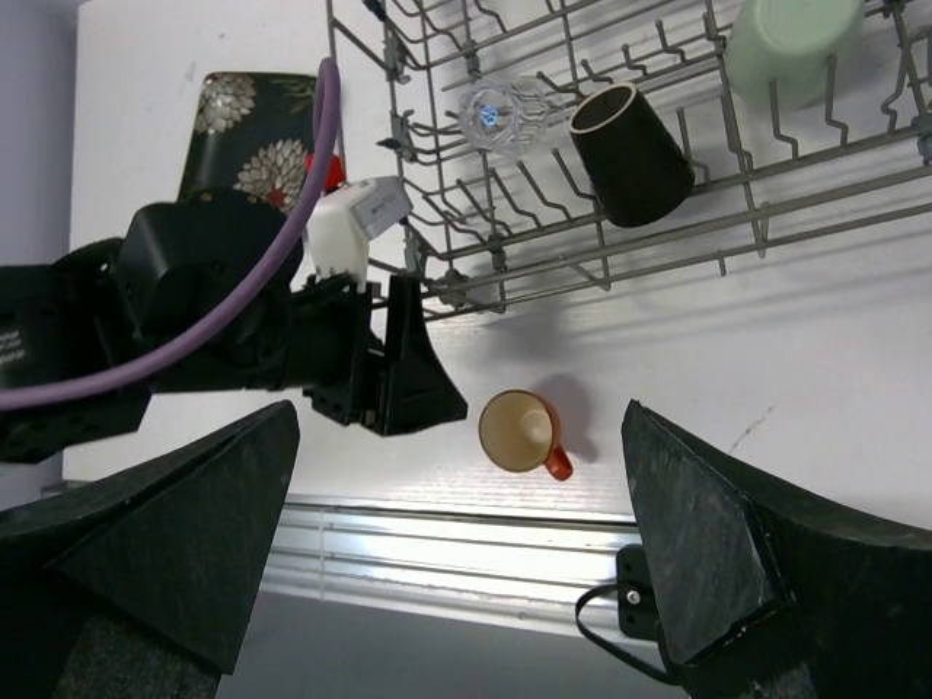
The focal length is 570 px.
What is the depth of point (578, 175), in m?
0.495
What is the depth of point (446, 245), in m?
0.553
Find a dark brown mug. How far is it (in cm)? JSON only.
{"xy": [629, 153], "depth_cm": 36.8}
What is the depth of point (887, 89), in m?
0.401
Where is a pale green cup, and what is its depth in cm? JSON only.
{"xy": [794, 44], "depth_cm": 31.8}
